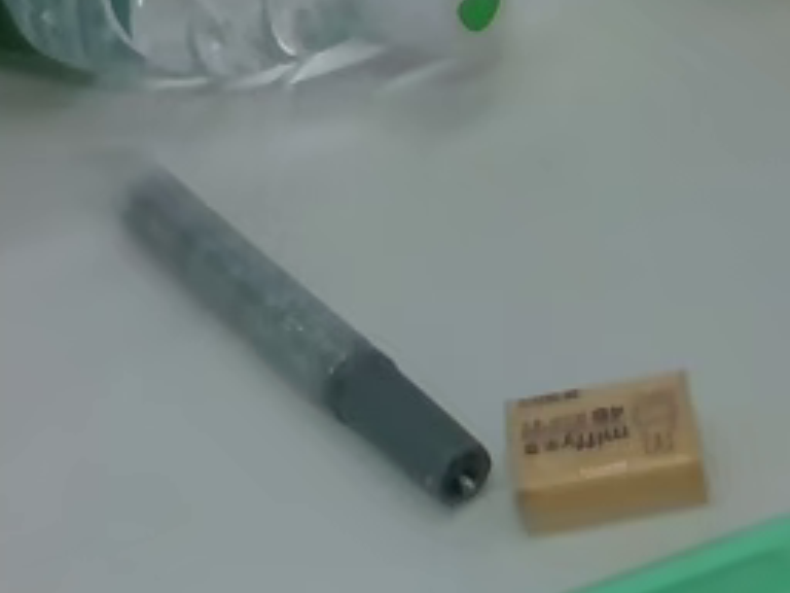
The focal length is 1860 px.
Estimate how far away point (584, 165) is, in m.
0.376
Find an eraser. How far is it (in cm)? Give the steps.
Position in the image: (600, 452)
Edges: (514, 470), (699, 435)
Size in pixels = sqrt((699 - 514)**2 + (470 - 435)**2) = 188 px
Actual size ~ 3.1 cm
Depth = focal length * actual size / size in pixels = 1860 * 3.1 / 188 = 30.7 cm
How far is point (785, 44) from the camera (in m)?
0.394
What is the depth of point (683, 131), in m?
0.379
